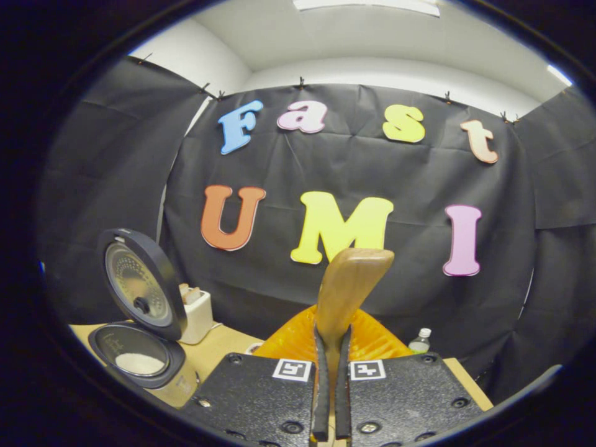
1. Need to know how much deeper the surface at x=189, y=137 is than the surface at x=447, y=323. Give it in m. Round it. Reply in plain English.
0.39 m farther.
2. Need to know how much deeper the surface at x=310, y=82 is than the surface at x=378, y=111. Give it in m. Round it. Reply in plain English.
0.12 m farther.
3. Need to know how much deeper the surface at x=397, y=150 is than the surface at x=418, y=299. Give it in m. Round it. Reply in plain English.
0.12 m farther.
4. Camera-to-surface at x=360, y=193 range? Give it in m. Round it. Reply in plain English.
Depth: 0.71 m.
